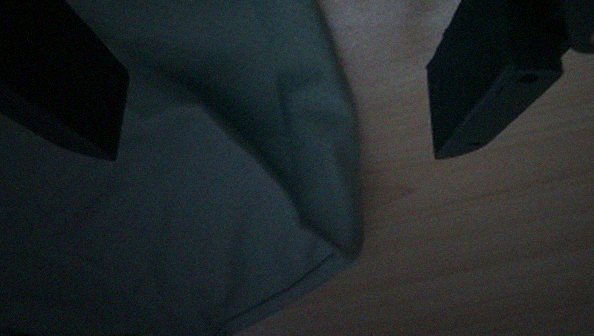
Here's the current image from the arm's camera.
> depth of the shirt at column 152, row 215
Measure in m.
0.18 m.
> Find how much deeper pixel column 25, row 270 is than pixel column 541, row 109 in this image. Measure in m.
0.08 m.
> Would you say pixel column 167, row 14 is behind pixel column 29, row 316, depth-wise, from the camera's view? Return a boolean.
False
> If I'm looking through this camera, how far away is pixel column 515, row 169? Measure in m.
0.15 m.
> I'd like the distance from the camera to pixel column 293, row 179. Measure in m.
0.16 m.
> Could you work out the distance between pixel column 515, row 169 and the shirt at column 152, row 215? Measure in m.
0.15 m.
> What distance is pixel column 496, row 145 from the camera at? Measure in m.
0.14 m.
